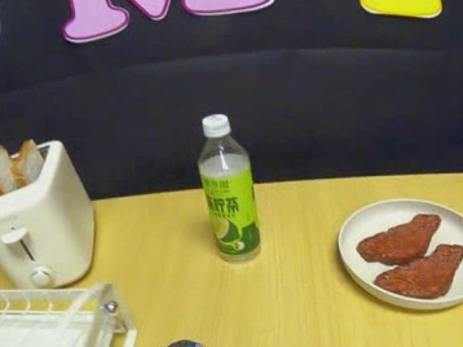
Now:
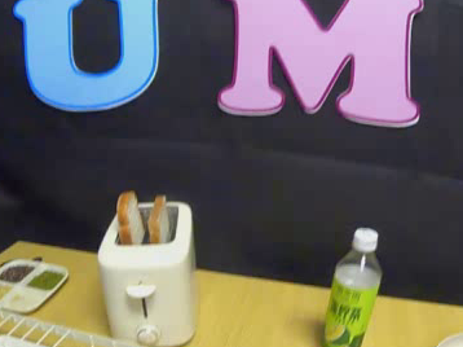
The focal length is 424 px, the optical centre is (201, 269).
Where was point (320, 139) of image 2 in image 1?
[178, 43]
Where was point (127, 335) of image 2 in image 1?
[25, 282]
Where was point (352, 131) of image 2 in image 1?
[208, 26]
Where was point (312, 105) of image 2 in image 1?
[157, 12]
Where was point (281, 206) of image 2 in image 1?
[158, 120]
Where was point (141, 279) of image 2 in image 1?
[12, 224]
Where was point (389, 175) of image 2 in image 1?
[263, 59]
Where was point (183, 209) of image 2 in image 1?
[54, 146]
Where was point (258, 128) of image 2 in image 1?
[113, 50]
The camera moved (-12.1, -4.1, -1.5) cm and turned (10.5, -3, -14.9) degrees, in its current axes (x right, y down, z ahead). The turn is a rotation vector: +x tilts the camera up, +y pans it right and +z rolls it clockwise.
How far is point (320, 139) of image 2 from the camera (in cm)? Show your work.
Match in image 1: (178, 43)
Lens distortion: too large to triangulate
Estimated depth: about 67.8 cm
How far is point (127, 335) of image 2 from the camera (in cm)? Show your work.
Match in image 1: (25, 282)
Lens distortion: too large to triangulate
Estimated depth: about 57.0 cm
